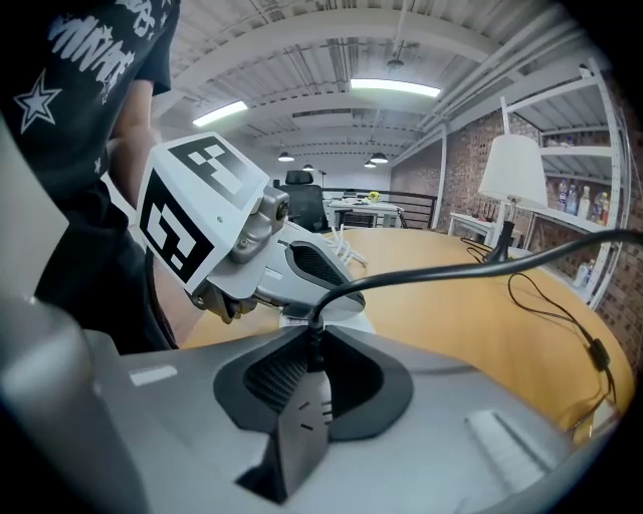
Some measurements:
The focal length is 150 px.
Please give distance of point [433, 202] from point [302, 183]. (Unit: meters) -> 2.65 m
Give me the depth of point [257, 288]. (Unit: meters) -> 0.11 m
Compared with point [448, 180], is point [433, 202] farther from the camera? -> Yes
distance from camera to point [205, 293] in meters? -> 0.11 m
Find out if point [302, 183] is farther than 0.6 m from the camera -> Yes
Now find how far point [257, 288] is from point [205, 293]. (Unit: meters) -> 0.05 m
